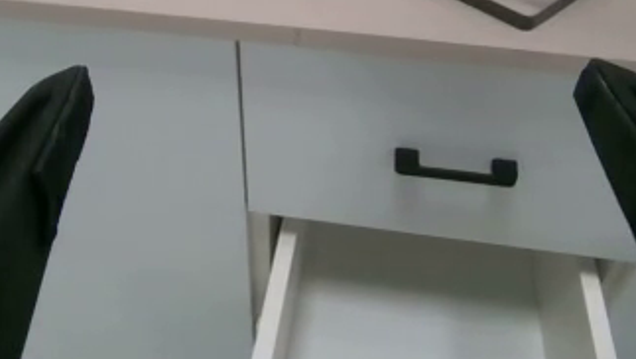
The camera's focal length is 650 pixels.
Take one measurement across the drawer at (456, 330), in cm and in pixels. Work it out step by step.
Actual size ≈ 32.2 cm
Endpoints: (258, 330), (607, 330)
Size in the image = 607 − 258 = 349 px
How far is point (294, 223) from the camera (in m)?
0.669
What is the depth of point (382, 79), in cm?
50.4
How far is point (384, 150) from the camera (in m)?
0.556
